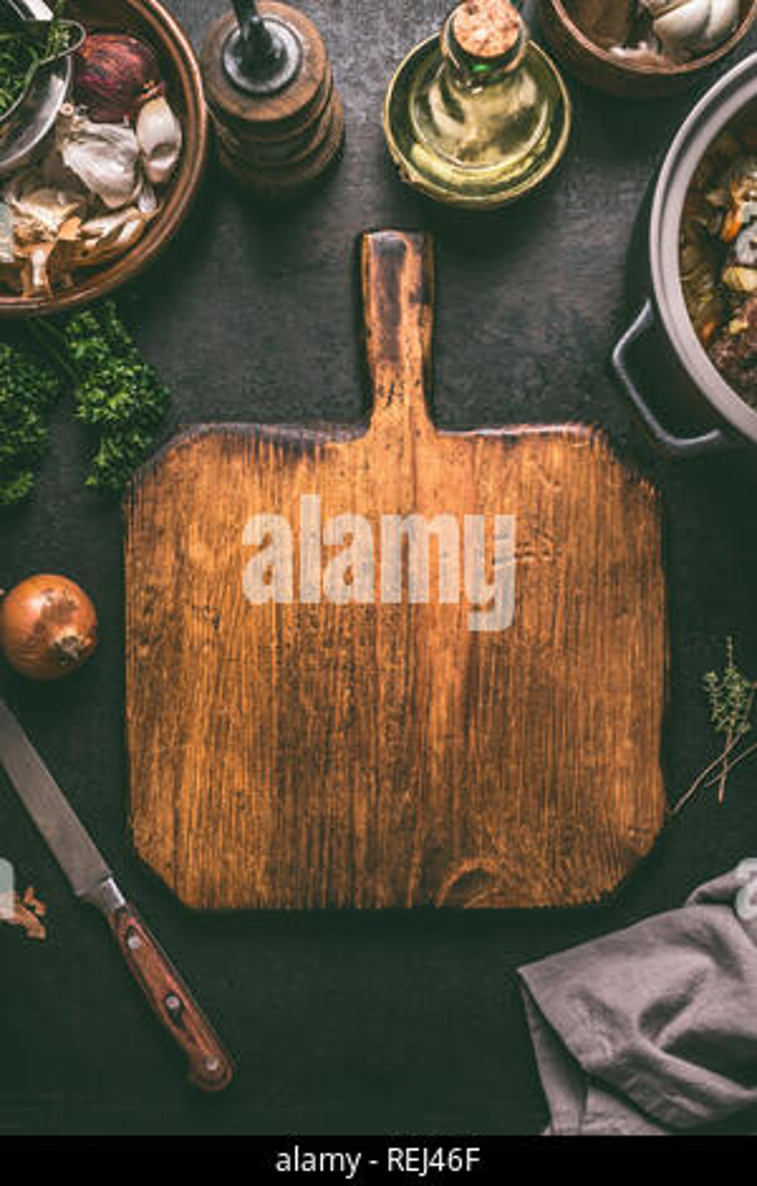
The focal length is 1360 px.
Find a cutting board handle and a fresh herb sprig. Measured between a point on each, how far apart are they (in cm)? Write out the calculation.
Cutting board handle: at (399, 326), depth ≈ 80.5 cm
Fresh herb sprig: at (109, 392), depth ≈ 81.7 cm
Difference in the image plane ≈ 17.9 cm
Depth difference = 81.7 - 80.5 = 1.2 cm
Distance = sqrt(difference in the image plane^2 + depth difference^2) = sqrt(17.9^2 + 1.2^2) = 17.9 cm
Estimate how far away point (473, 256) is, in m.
0.845
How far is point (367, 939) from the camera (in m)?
0.854
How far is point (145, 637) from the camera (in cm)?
82.4
